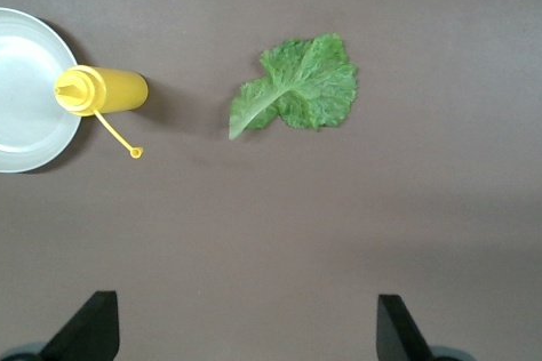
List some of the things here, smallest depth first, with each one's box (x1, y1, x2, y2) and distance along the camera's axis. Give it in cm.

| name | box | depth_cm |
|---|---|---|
| yellow squeeze bottle | [54, 65, 148, 159] | 39.9 |
| green lettuce leaf | [229, 34, 357, 139] | 52.9 |

